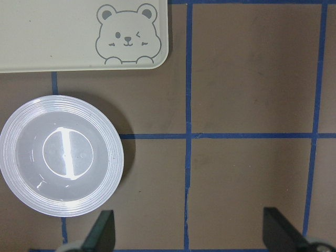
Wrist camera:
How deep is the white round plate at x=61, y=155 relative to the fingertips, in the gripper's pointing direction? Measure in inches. approx. 11.6 inches
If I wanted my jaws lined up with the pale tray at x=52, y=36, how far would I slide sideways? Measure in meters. left 0.218 meters
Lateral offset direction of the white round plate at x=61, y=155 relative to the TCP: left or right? left
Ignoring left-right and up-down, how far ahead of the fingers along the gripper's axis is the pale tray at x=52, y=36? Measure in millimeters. approx. 289 millimeters
